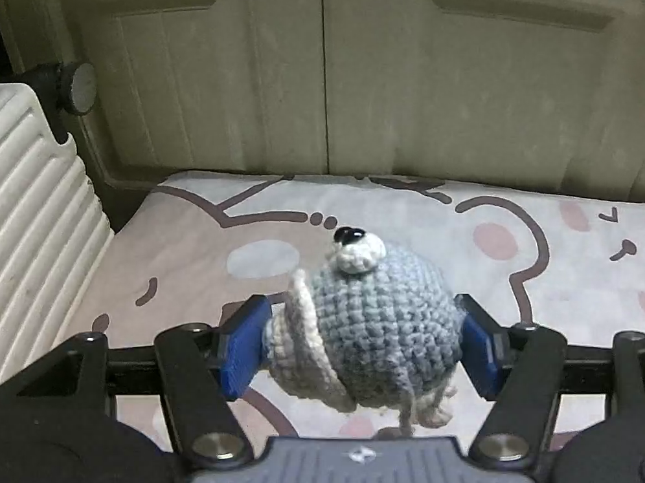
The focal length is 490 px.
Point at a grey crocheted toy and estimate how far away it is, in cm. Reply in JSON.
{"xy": [372, 336], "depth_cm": 11.4}
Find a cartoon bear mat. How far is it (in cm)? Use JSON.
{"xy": [557, 258], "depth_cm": 42.6}
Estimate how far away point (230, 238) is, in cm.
44.3
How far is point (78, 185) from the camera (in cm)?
38.9
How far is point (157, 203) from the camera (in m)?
0.481
